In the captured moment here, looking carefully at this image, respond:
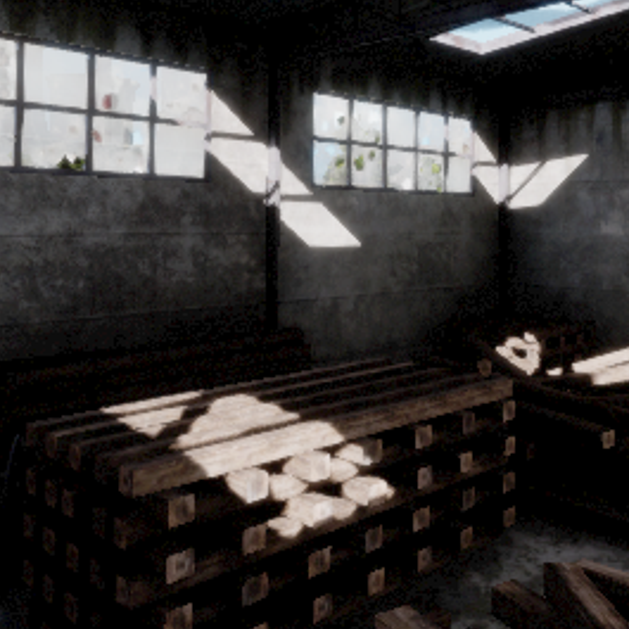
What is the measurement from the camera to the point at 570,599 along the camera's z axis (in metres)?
5.11

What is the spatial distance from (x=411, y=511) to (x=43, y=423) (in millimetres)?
3994

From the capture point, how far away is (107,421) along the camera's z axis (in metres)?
8.41

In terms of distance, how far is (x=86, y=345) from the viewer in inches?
512

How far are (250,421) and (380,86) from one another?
35.0 ft

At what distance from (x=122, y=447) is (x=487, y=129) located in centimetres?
1459

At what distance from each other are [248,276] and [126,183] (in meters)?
2.99

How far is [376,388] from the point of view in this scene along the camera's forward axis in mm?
9956

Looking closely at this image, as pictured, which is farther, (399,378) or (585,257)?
(585,257)

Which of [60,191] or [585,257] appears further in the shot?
[585,257]

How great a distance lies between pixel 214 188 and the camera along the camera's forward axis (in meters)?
14.2

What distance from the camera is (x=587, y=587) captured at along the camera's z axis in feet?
17.2

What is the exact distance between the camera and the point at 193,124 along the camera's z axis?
13789mm

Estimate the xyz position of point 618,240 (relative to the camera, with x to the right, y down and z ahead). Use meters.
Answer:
(7.39, -1.81, 17.57)

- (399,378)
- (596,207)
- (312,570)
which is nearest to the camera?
(312,570)

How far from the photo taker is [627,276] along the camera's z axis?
17.5 metres

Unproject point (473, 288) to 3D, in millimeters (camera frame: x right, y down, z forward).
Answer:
(4196, -754, 19488)

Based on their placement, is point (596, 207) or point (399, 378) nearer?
point (399, 378)

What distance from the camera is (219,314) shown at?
14.6 metres

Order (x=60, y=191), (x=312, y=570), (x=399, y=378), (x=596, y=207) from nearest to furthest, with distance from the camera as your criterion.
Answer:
(x=312, y=570) → (x=399, y=378) → (x=60, y=191) → (x=596, y=207)

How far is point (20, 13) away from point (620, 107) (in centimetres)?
1309

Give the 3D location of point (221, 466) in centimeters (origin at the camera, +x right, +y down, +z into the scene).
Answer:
(-78, 130, 732)

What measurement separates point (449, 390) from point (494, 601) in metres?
3.53
